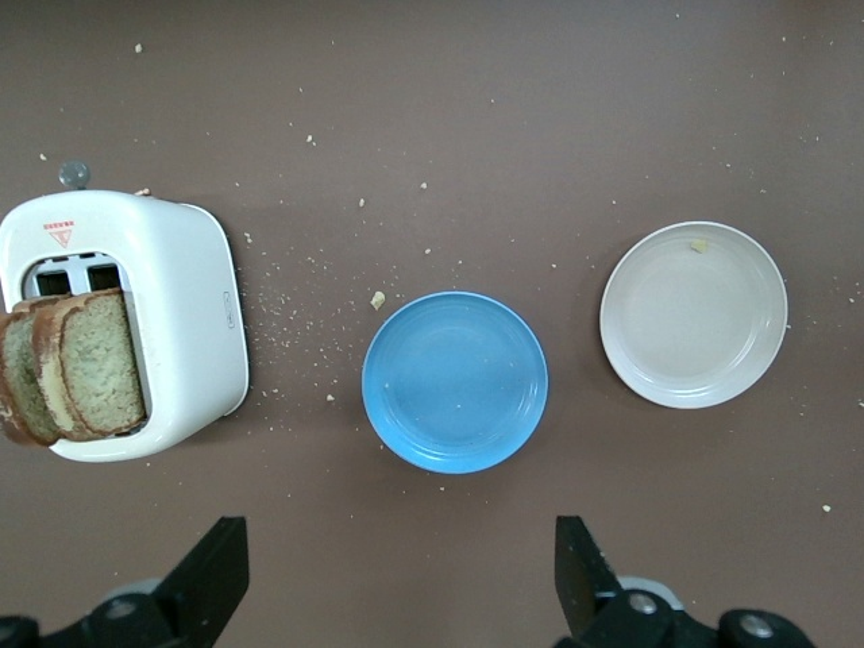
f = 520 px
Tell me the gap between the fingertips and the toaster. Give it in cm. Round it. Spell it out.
Thirty-nine centimetres.
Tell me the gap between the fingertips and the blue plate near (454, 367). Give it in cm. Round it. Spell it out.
Forty-one centimetres.
